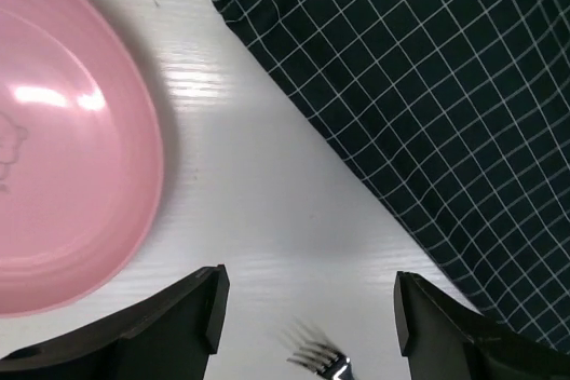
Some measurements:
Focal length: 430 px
- Report fingertip-to-fork at pixel [321, 357] range.
A. 33.1 cm
B. 19.2 cm
C. 11.1 cm
- B
- How far forward of the tool tip is the pink plate at pixel [71, 140], along the tool axis?
A. 16.9 cm
B. 11.0 cm
- B
- If the gripper were to line up with the pink plate at pixel [71, 140], would it shift left or right?
A. left
B. right
- A
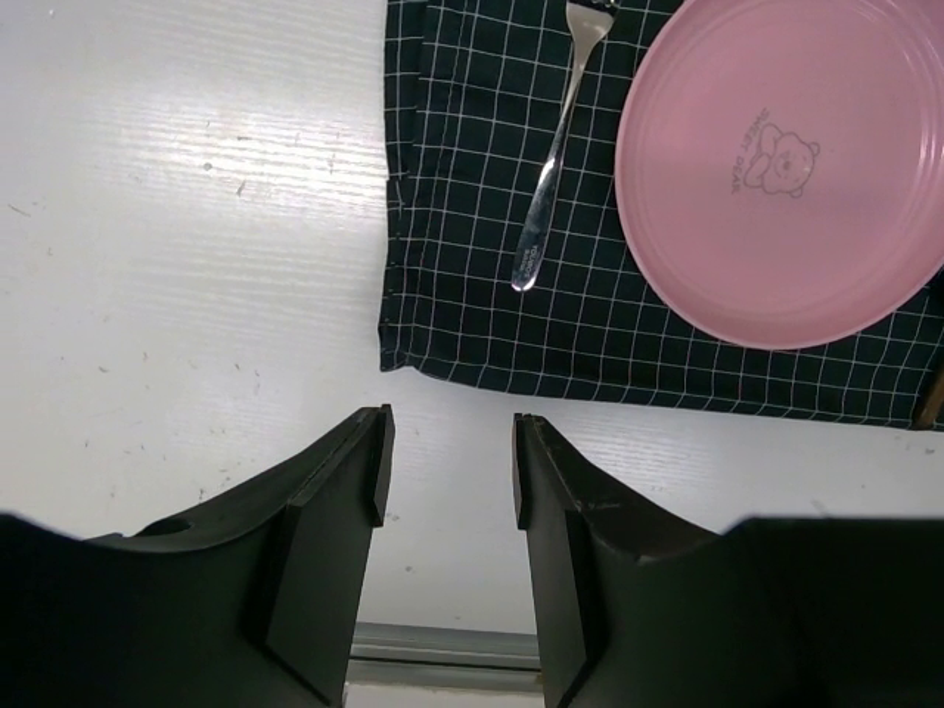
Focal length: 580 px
- Report fingertip-to-pink plate at pixel [782, 143] range.
A. 66.4 cm
B. 26.9 cm
C. 42.3 cm
- B
- How far forward of the tool tip is the fork at pixel [587, 22], along the tool axis?
A. 11.3 cm
B. 23.0 cm
- B
- If the gripper were to line up with the fork at pixel [587, 22], would it shift left or right?
A. right
B. left
- A
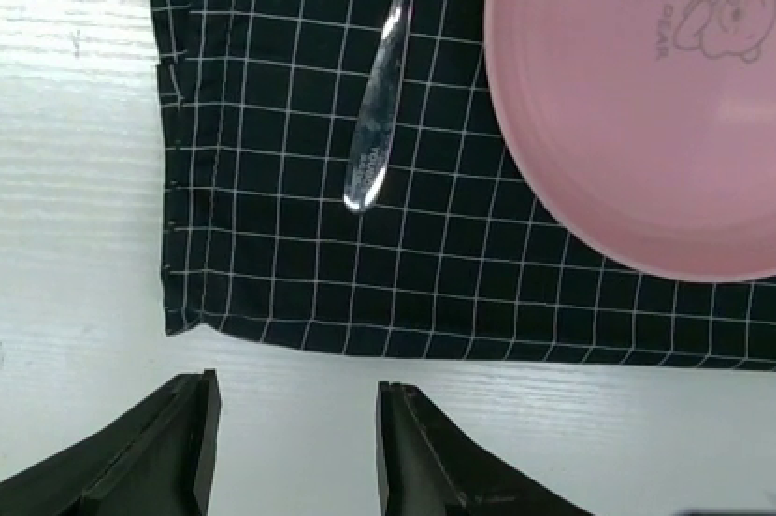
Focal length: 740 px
- Report fingertip-to-pink plate at pixel [702, 25] range.
A. 22.8 cm
B. 6.3 cm
C. 12.0 cm
- A
- How far forward of the tool tip is the spoon at pixel [378, 114], along the tool axis?
A. 32.9 cm
B. 15.1 cm
- B
- If the gripper were to line up with the spoon at pixel [378, 114], would it shift left or right?
A. left
B. right
- B
